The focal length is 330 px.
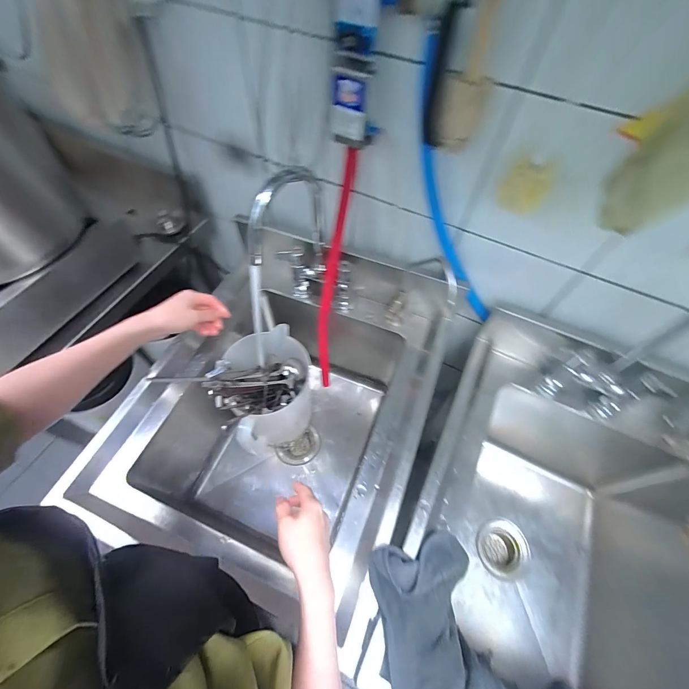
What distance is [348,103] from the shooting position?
43.2 cm

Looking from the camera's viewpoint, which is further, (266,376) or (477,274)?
(266,376)

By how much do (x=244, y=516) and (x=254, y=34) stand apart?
0.887 m

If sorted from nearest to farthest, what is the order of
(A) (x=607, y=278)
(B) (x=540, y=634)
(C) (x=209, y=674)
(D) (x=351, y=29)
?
(C) (x=209, y=674) → (D) (x=351, y=29) → (A) (x=607, y=278) → (B) (x=540, y=634)

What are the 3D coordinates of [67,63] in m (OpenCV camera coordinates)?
(-0.476, -0.484, 0.562)

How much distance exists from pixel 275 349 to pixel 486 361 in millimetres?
454

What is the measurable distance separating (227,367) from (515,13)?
0.617 m

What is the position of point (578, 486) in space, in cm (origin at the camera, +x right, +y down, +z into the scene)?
(57.1, 34.7, 79.6)

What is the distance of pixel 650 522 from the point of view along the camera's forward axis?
0.738 m

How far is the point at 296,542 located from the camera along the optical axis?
0.354m

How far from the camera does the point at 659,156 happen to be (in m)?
0.293

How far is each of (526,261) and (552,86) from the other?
0.812 ft

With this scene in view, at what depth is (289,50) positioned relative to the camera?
1.609 ft

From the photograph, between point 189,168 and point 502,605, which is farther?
point 189,168

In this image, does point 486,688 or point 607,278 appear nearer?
point 486,688

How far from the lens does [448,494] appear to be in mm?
533

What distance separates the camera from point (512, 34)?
337mm

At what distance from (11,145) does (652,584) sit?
1.358m

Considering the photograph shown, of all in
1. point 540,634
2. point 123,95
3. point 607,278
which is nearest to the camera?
point 607,278

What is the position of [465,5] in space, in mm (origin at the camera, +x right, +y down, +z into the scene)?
(118, -330, 319)

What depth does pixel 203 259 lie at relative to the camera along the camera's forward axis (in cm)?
82.1

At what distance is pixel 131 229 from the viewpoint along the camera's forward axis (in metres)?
0.671

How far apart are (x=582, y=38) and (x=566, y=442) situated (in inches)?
26.74
